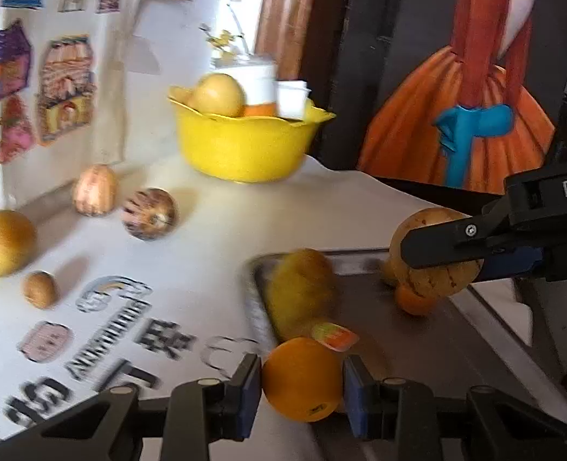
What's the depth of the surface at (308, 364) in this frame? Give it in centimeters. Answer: The surface at (308, 364) sits 13.3 cm from the camera.
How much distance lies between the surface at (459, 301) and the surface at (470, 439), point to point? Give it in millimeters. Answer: The real-world distance between the surface at (459, 301) and the surface at (470, 439) is approximately 278 mm.
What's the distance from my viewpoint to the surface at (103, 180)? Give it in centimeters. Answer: From the lens, the surface at (103, 180) is about 37.3 cm away.
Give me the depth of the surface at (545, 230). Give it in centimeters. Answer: The estimated depth of the surface at (545, 230) from the camera is 12.5 cm.
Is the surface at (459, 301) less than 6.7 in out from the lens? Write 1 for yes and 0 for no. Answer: 0
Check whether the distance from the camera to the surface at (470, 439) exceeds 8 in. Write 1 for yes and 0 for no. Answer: 0
